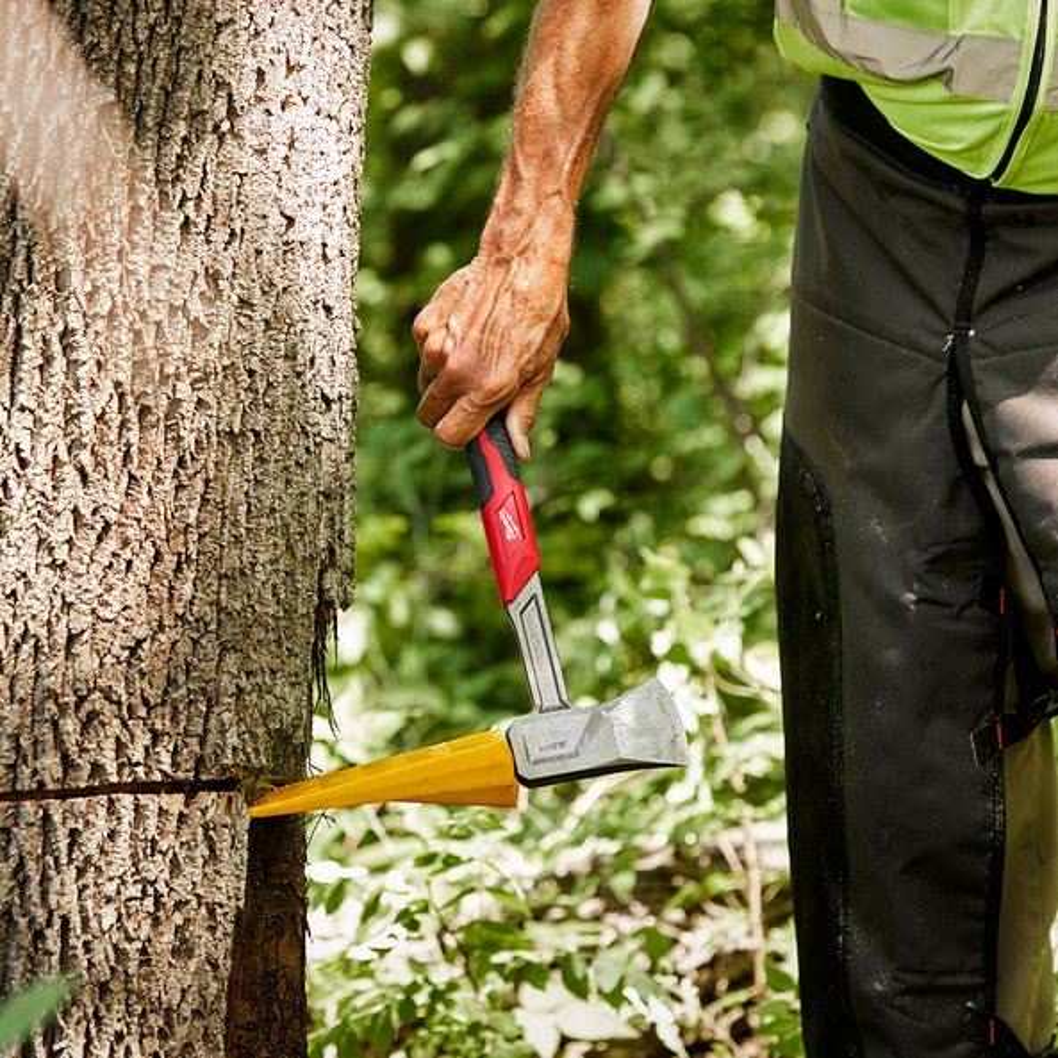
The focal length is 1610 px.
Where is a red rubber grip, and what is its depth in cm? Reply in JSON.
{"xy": [507, 527], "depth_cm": 119.4}
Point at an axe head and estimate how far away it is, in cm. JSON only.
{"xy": [598, 737], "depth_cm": 112.8}
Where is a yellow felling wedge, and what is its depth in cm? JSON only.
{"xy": [411, 778], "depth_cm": 111.3}
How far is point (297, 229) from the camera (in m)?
1.186
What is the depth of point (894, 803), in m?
1.301
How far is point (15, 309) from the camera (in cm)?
108.7
